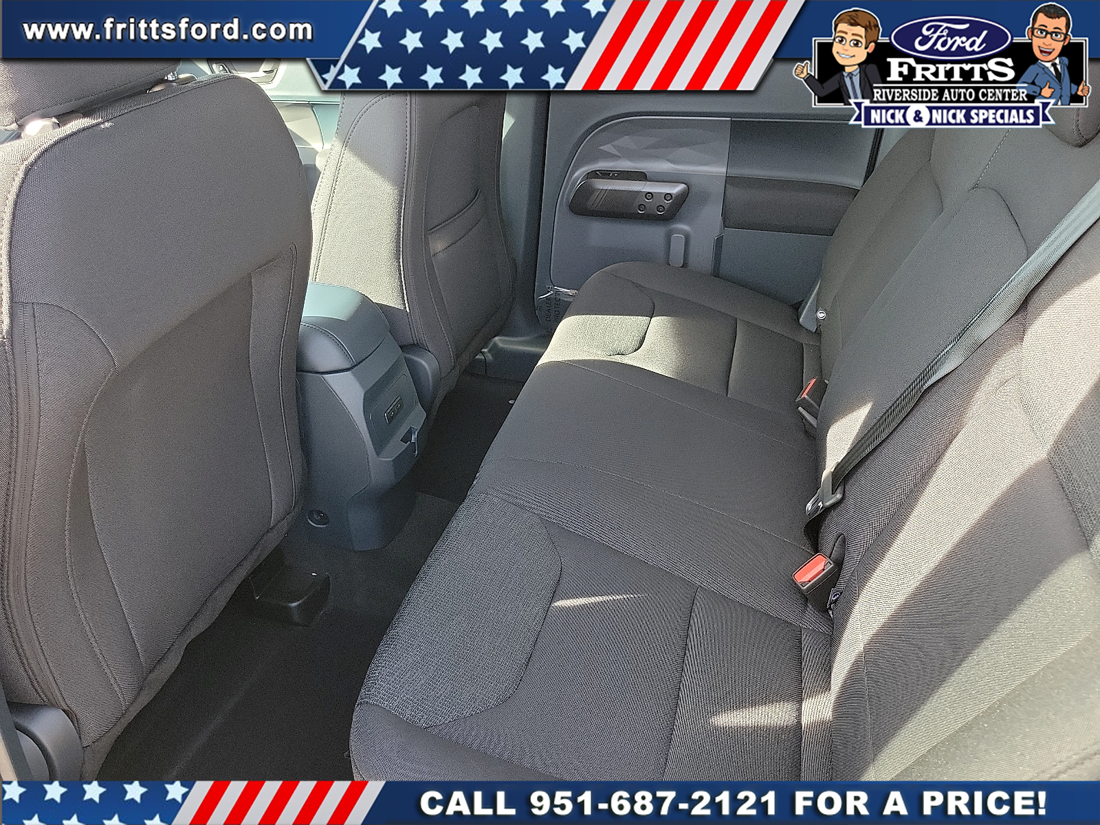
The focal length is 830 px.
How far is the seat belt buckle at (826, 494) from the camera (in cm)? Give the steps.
Edges: (804, 511), (843, 485)
Physical size ≈ 6.5 cm
Apparent size = √((843 − 804)² + (511 − 485)²) = 47 px
Distance from the camera = focal length × physical size / apparent size = 830 × 6.5 / 47 = 114.8 cm
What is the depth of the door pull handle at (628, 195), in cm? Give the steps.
Edges: (574, 191), (687, 197)
Physical size ≈ 23.8 cm
Apparent size = √((687 − 574)² + (197 − 191)²) = 113 px
Distance from the camera = focal length × physical size / apparent size = 830 × 23.8 / 113 = 174.8 cm
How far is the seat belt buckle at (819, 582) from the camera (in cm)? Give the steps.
Edges: (793, 574), (827, 602)
Physical size ≈ 5.5 cm
Apparent size = √((827 − 793)² + (602 − 574)²) = 44 px
Distance from the camera = focal length × physical size / apparent size = 830 × 5.5 / 44 = 103.8 cm
